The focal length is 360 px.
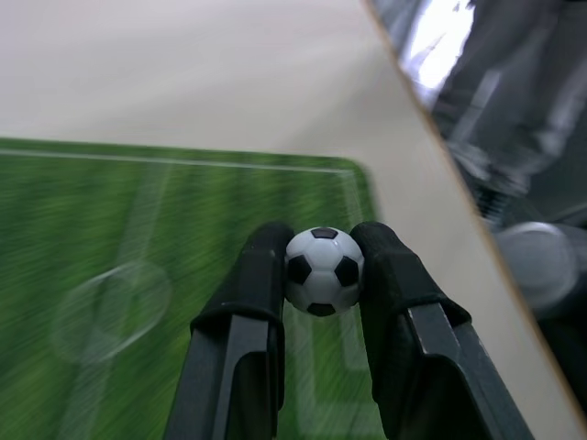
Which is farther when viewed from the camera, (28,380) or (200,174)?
(200,174)

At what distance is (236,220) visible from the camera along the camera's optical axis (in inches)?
7.14

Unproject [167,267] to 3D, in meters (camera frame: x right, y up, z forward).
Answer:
(-0.057, -0.021, 0.162)

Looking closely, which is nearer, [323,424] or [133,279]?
[323,424]

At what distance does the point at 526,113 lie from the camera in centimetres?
96.8

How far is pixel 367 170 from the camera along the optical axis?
211 mm

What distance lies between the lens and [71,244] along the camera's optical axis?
168mm

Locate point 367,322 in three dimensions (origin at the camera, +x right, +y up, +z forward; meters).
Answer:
(0.017, -0.023, 0.081)

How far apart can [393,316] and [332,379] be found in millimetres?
82

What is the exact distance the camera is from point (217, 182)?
197mm

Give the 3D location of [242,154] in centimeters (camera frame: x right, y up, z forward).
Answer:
(-3.0, 3.9, 21.3)

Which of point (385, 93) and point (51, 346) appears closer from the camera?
point (51, 346)

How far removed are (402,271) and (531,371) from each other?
0.114 meters

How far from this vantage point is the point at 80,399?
0.127 metres

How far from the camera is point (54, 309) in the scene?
0.147 m

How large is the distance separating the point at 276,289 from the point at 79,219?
150 mm

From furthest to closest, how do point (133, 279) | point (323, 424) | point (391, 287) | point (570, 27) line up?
point (570, 27), point (133, 279), point (323, 424), point (391, 287)

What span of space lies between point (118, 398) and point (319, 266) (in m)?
0.098

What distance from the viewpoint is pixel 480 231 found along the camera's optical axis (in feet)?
0.614

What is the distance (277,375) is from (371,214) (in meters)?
0.136

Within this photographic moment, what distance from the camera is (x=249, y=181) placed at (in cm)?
19.9

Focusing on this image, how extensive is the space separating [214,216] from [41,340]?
3.45 inches

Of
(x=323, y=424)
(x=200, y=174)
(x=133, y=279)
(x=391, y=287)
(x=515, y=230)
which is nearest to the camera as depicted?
(x=391, y=287)
